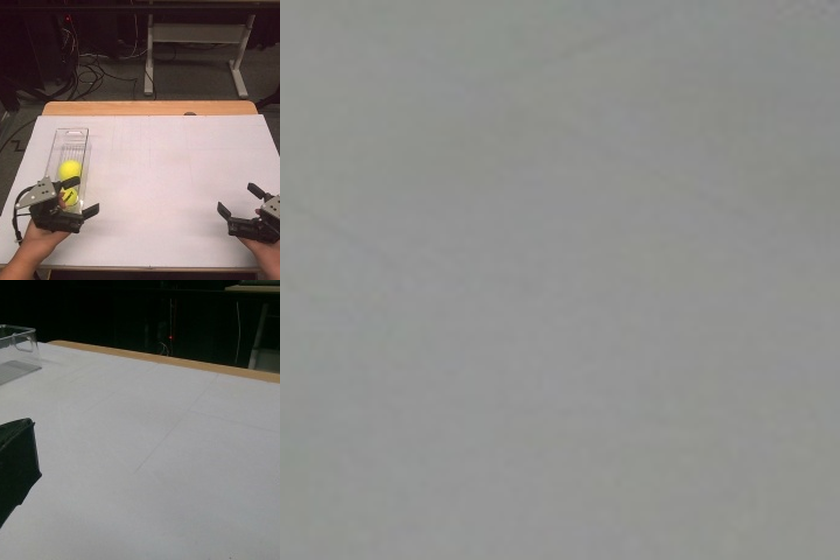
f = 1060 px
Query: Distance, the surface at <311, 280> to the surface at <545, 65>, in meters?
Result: about 0.197 m
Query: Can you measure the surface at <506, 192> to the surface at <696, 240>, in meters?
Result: about 0.069 m
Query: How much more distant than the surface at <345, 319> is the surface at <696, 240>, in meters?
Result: about 0.067 m
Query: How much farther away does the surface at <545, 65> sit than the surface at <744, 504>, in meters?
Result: about 0.209 m
